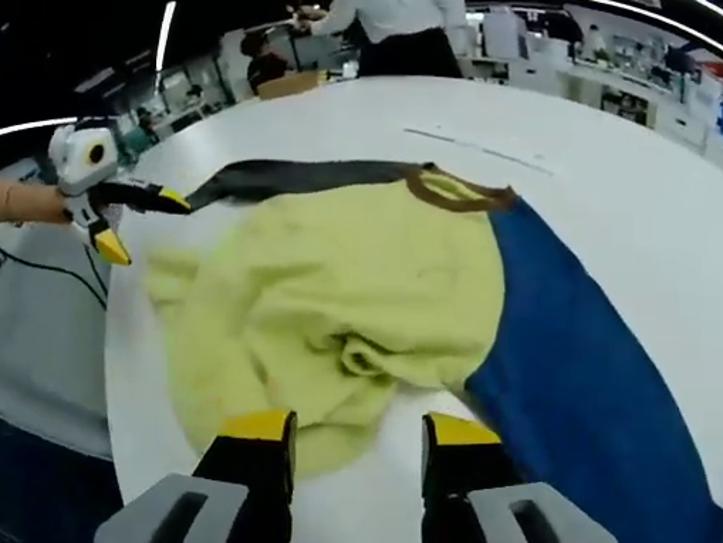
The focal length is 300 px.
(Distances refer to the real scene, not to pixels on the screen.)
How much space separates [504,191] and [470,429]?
0.897 ft

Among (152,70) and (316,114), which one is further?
(152,70)

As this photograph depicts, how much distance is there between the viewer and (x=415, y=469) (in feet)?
0.436

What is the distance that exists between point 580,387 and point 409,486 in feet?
0.387

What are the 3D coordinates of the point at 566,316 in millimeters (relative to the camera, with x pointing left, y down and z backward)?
(-146, 31, -178)

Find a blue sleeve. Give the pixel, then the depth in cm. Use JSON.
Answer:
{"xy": [580, 348], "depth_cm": 15.8}

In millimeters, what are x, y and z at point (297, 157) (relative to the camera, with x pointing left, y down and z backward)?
(112, -202, -497)

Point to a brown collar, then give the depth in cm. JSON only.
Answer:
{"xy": [459, 192], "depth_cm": 30.6}

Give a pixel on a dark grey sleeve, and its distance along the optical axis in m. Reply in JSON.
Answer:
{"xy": [294, 174], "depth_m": 0.422}

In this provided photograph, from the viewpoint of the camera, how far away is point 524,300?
19.4 cm

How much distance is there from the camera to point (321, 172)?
40.9cm

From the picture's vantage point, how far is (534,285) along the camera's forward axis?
0.203 meters

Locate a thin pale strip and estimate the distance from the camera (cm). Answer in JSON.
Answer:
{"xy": [480, 152], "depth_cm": 39.6}

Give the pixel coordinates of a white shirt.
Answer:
(381, 0)

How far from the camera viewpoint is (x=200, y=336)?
22.3 centimetres

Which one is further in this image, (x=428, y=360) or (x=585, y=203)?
(x=585, y=203)

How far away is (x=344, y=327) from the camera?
0.176m

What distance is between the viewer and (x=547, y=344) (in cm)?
16.6

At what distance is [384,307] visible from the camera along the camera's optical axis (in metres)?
0.212

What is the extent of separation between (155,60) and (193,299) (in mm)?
5989

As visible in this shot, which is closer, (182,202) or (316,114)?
(182,202)

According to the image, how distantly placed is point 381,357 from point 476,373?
0.188ft
